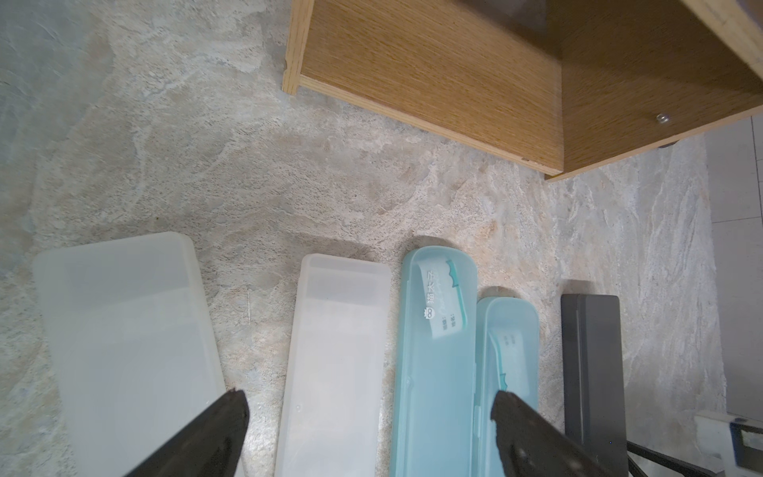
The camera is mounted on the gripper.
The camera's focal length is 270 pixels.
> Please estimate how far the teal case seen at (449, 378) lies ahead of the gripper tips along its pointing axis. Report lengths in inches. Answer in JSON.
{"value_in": 3.8}
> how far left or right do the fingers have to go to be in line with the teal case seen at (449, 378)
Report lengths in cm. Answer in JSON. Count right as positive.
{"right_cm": 6.8}
